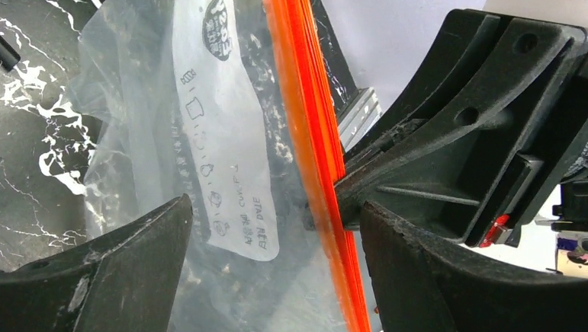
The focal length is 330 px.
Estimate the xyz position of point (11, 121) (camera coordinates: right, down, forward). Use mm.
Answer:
(-234, -37, 258)

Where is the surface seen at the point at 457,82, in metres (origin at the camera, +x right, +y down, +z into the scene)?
(0.074, -0.038, 0.151)

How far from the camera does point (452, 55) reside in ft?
0.491

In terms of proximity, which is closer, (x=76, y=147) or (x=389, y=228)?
(x=389, y=228)

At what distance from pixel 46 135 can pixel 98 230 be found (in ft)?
0.322

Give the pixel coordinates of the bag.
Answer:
(151, 92)

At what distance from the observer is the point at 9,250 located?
254 millimetres

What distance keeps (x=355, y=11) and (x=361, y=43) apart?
0.211 feet

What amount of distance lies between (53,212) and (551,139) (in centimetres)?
35.2

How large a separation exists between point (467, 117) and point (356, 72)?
23.71 inches

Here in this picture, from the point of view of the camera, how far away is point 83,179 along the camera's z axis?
0.298 m

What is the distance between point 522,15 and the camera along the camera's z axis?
148mm

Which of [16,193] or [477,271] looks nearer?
[477,271]

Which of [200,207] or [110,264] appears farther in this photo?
[200,207]

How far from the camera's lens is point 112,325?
7.7 centimetres

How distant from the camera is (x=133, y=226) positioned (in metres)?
0.106

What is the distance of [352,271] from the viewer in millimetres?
155

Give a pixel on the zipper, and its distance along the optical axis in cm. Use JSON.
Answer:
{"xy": [303, 92], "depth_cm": 12.2}

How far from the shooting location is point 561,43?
11.8 cm
